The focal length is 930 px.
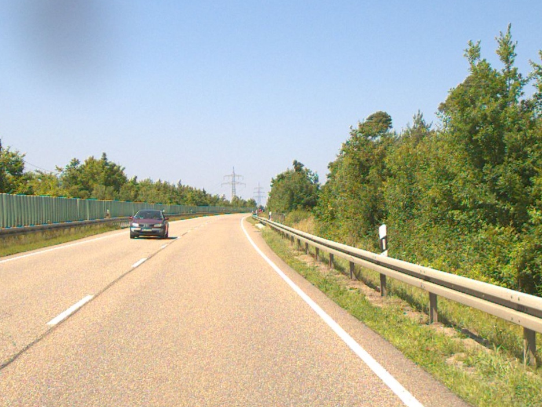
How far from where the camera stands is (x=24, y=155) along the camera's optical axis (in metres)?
60.7

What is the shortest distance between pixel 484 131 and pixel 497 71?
1648mm

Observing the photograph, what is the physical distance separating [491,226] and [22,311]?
1135 cm

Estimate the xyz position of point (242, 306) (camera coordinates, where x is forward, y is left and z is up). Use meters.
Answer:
(14.48, 0.44, -1.53)

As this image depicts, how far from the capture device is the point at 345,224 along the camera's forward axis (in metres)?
47.7

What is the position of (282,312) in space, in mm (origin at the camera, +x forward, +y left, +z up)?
(13826, -161, -1531)

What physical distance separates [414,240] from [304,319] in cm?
1569

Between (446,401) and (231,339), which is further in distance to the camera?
(231,339)

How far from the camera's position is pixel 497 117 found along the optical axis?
21106mm

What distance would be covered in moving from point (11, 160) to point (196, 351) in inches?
2070

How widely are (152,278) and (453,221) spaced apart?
9.51 m

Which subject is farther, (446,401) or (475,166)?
(475,166)

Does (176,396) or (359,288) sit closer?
(176,396)

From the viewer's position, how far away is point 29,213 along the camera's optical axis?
1527 inches

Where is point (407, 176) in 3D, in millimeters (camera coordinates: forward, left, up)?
(31268, -4523, 859)

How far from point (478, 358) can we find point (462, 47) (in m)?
13.4

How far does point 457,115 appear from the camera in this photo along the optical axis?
21962mm

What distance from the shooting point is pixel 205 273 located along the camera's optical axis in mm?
21737

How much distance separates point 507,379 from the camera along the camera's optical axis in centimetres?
861

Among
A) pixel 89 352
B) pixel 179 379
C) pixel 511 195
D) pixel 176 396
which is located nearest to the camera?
pixel 176 396

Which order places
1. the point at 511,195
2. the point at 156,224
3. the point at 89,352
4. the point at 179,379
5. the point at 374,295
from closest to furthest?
the point at 179,379 < the point at 89,352 < the point at 374,295 < the point at 511,195 < the point at 156,224

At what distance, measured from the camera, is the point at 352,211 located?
46549 millimetres

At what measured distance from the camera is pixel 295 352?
10074mm
